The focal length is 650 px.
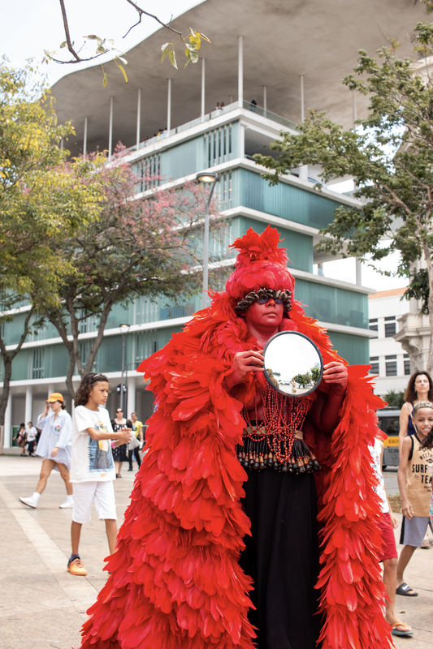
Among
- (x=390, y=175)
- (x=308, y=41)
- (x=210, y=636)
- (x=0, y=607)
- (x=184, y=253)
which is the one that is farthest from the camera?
(x=308, y=41)

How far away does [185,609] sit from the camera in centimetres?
247

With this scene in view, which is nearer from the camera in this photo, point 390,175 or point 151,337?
point 390,175

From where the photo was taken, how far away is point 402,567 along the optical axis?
5090mm

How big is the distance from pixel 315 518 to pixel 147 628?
0.81m

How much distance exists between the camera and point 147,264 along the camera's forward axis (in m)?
21.6

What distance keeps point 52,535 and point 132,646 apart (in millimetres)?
5413

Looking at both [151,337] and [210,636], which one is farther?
[151,337]

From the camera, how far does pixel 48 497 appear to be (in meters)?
12.0

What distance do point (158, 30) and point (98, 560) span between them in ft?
93.6

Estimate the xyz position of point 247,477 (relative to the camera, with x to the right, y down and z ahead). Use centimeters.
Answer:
(12, 61, 261)

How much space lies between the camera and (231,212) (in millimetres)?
30875

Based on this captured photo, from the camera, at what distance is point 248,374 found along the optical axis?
272 cm

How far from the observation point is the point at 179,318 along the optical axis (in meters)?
33.4

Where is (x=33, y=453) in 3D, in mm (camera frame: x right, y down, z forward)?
(-9654, 6844, 34594)

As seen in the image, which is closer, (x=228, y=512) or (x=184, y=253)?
(x=228, y=512)

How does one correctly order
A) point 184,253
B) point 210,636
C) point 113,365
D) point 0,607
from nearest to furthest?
1. point 210,636
2. point 0,607
3. point 184,253
4. point 113,365

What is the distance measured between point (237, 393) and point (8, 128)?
41.6ft

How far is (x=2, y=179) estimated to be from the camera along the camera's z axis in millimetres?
14328

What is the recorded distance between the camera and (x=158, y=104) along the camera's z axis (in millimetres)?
37156

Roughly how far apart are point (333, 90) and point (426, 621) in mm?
34310

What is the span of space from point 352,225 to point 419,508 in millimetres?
12658

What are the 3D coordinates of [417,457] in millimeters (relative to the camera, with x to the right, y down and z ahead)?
(1740, 1147, 5656)
